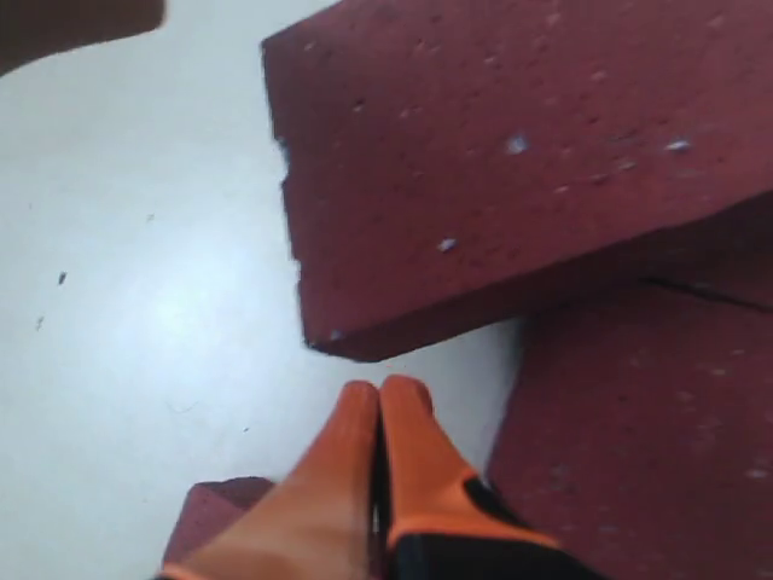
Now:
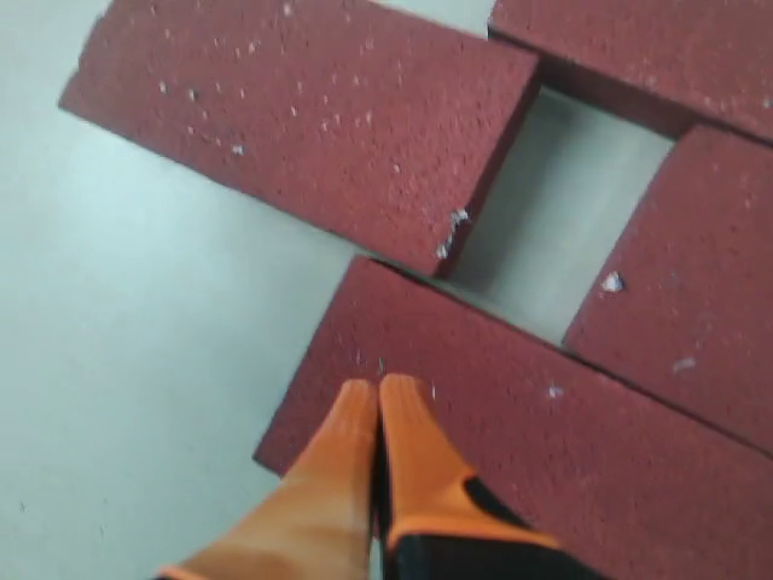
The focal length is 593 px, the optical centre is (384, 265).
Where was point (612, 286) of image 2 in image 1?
hidden
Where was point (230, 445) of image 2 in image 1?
out of view
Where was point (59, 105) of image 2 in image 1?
out of view
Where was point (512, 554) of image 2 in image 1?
on the gripper
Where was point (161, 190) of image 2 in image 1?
[28, 425]
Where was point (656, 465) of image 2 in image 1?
out of view
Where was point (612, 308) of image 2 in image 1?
hidden
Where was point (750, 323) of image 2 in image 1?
[665, 529]
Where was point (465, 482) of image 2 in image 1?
on the gripper
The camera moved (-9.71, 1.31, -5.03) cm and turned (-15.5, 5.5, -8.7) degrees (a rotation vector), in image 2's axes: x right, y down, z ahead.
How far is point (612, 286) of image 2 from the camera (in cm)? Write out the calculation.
Match in image 1: hidden, so can't triangulate
Depth ≈ 26.5 cm
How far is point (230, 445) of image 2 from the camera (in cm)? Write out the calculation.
Match in image 1: out of view, so can't triangulate
Depth ≈ 35.5 cm
